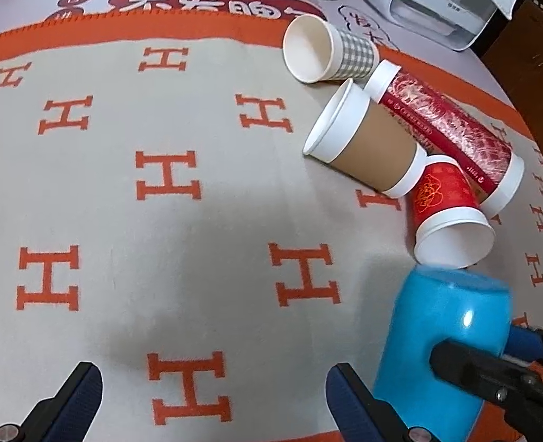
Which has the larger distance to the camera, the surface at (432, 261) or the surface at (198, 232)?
The surface at (432, 261).
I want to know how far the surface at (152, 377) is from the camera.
Approximately 16.8 cm.
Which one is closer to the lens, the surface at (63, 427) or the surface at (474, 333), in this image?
The surface at (63, 427).
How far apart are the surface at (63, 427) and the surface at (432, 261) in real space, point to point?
Approximately 28.1 cm.
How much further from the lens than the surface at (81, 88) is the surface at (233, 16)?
Approximately 11.9 cm.
